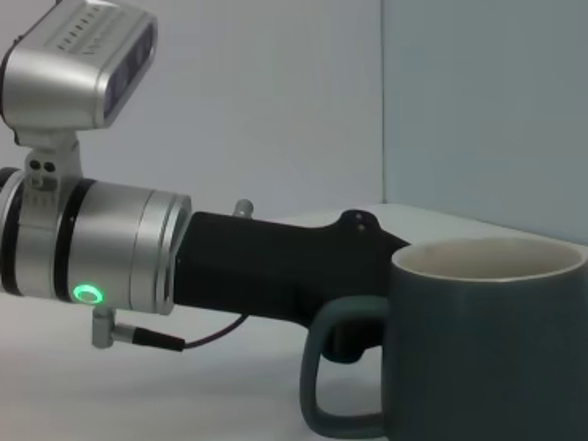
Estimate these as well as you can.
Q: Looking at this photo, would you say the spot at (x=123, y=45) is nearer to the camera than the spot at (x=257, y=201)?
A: yes
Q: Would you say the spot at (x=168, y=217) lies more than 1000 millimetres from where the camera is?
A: no
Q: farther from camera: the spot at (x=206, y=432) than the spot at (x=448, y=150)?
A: no
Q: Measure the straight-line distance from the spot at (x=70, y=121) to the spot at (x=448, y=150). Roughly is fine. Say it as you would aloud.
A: five hundred sixty-one millimetres
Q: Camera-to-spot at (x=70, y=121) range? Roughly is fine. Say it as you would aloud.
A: four hundred eight millimetres
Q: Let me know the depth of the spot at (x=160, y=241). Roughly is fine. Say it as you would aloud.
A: four hundred thirty-eight millimetres
